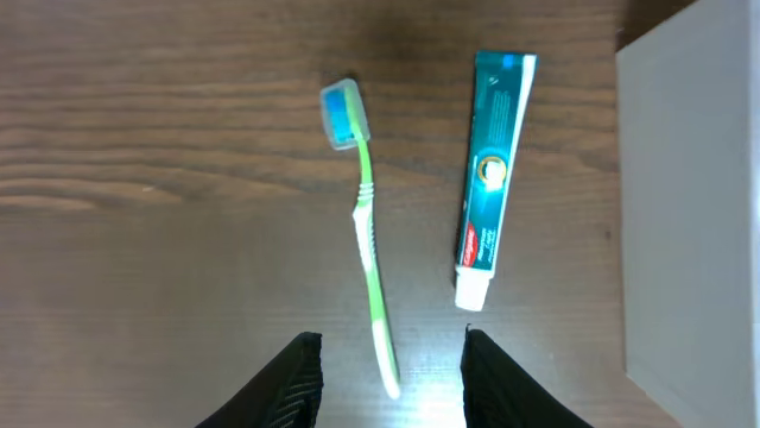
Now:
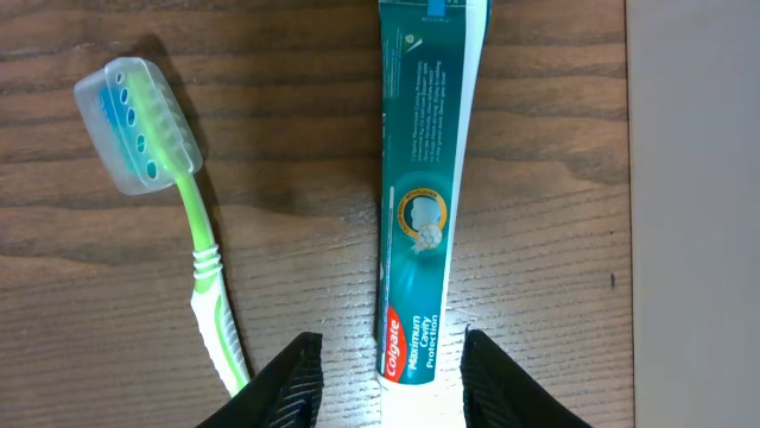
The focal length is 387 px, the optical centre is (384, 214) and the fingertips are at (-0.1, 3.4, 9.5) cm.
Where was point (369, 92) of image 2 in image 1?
[466, 106]
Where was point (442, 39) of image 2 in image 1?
[509, 81]
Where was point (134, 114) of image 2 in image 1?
[347, 107]
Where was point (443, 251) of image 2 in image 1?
[502, 193]
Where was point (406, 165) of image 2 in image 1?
[485, 143]
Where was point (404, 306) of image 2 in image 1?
[478, 222]
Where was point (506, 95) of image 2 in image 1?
[543, 113]
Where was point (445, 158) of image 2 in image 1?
[507, 143]
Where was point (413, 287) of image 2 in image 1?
[484, 211]
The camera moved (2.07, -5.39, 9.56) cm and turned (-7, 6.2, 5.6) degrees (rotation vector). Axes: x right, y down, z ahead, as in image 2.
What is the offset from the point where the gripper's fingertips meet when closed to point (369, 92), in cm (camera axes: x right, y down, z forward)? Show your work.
In image 1: (466, 106)
Lens distortion: small
Corrected for the turn = (466, 106) rotated by (7, -6.2, -5.6) degrees = (412, 49)
Parallax in x = 412 - 369 = 43 px
Pixels from centre = 412 - 384 = 28 px
Depth = (focal length * move right - pixels from centre * move ahead) / parallax = (387 * 2.07 - 28 * 9.56) / 43 = (801.09 - 267.68) / 43 = 533.41 / 43 = 12.4 cm
Right of the camera = (x - centre x) * depth / focal length = (369 - 384) * 12.4 / 387 = -0.5 cm
Down from the camera = (y - centre y) * depth / focal length = (92 - 214) * 12.4 / 387 = -3.9 cm
Offset = (right, down, depth) - fingertips = (-0.5, -3.9, 12.4) - (-0.1, 3.4, 9.5) = (-0.4, -7.3, 2.9) cm
Would the fingertips close on that exact spot? no
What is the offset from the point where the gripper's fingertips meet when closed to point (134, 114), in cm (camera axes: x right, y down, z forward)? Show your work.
In image 1: (347, 107)
Lens distortion: small
Corrected for the turn = (347, 107) rotated by (7, -6.2, -5.6) degrees = (288, 58)
Parallax in x = 288 - 134 = 154 px
Pixels from centre = 288 - 384 = -96 px
Depth = (focal length * move right - pixels from centre * move ahead) / parallax = (387 * 2.07 - (-96) * 9.56) / 154 = (801.09 - (-917.76)) / 154 = 1718.85 / 154 = 11.2 cm
Right of the camera = (x - centre x) * depth / focal length = (134 - 384) * 11.2 / 387 = -7.2 cm
Down from the camera = (y - centre y) * depth / focal length = (114 - 214) * 11.2 / 387 = -2.9 cm
Offset = (right, down, depth) - fingertips = (-7.2, -2.9, 11.2) - (-0.1, 3.4, 9.5) = (-7.1, -6.3, 1.7) cm
Would the fingertips close on that exact spot? no
